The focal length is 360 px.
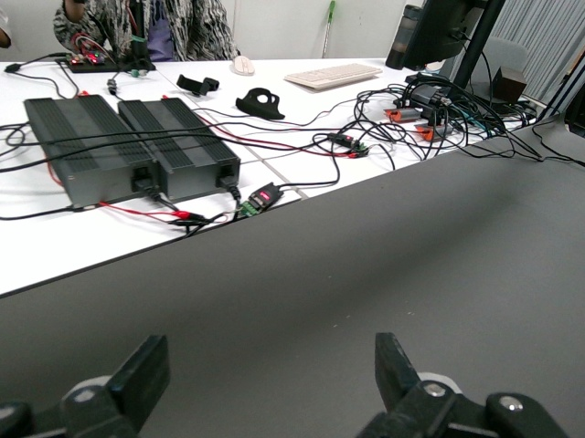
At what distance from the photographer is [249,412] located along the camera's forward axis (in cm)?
31.8

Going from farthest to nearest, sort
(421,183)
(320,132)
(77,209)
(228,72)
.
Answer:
(228,72) > (320,132) > (421,183) > (77,209)

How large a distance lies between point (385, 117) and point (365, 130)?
0.139 m

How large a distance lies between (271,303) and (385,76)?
1194 millimetres

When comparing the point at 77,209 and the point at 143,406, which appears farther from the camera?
the point at 77,209

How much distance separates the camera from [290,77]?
1.078m

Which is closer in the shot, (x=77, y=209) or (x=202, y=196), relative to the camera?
(x=77, y=209)

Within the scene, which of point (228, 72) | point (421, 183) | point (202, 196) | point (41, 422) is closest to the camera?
point (41, 422)

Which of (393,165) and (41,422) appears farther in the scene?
(393,165)

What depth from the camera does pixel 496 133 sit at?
1029mm

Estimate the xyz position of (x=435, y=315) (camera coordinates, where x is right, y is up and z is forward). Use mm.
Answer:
(179, -119, 452)

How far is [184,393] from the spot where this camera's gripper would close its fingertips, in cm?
20.3

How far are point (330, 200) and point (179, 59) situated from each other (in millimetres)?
1110

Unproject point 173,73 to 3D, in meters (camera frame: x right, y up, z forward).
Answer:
(-0.328, 0.402, 0.944)

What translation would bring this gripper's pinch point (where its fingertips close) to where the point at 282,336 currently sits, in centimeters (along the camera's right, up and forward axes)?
(-0.4, -6.2, 22.2)

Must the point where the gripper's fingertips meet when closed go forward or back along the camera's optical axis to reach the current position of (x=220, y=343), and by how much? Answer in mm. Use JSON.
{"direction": "forward", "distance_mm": 201}

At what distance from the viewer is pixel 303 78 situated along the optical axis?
108.7 cm

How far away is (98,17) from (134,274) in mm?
1302

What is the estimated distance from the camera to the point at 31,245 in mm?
424

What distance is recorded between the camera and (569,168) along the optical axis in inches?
37.31

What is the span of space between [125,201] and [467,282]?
51.1 cm

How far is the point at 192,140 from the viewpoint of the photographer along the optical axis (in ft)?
1.879

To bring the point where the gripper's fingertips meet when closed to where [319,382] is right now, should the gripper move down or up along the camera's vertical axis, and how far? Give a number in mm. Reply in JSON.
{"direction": "down", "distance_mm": 98}

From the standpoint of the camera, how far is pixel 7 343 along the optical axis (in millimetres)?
325

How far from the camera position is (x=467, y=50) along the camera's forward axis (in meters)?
1.005

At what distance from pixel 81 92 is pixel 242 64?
46.5cm

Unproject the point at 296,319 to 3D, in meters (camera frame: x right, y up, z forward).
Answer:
(0.001, -0.111, 0.406)
